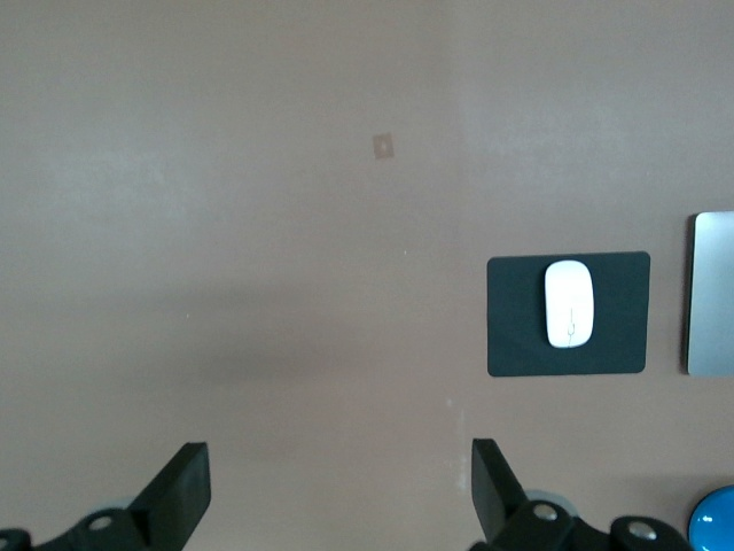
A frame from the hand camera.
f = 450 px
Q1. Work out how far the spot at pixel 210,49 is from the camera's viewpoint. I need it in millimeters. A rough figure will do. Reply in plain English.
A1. Close to 549 millimeters.

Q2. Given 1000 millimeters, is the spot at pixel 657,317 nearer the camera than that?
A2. Yes.

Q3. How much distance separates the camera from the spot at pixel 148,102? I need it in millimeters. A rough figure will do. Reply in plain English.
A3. About 563 millimeters.

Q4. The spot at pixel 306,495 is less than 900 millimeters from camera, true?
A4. Yes.

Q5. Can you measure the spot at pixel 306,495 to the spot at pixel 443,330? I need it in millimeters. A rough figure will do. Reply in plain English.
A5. ~311 millimeters

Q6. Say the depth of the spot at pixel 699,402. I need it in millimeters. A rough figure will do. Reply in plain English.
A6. The depth is 585 millimeters.

